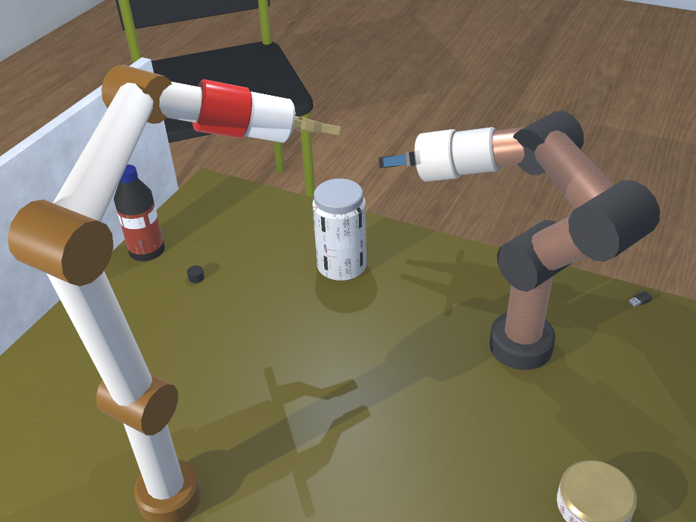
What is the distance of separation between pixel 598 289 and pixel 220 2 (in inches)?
57.91

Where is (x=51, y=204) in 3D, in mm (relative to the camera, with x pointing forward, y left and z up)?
(651, 246, 47)

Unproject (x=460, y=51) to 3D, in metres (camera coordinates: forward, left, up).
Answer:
(3.244, -0.466, 0.868)

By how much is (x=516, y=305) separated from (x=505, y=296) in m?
0.16

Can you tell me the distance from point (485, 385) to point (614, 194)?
33.6cm

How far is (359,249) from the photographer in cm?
119.3

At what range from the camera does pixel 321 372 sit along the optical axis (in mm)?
1086

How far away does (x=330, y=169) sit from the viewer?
262.7 centimetres

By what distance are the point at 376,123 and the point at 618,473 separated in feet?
6.81

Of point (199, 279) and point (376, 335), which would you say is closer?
point (376, 335)

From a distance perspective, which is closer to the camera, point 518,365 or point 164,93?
point 164,93

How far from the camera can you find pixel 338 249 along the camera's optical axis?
1177mm

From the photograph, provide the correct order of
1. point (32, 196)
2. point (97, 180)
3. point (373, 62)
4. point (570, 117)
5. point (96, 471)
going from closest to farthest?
point (97, 180) → point (96, 471) → point (570, 117) → point (32, 196) → point (373, 62)

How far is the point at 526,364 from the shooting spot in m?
1.06

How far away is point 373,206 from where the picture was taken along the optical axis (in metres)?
2.46

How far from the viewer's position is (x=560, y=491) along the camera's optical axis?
899mm

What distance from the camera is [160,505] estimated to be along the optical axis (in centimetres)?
89.7
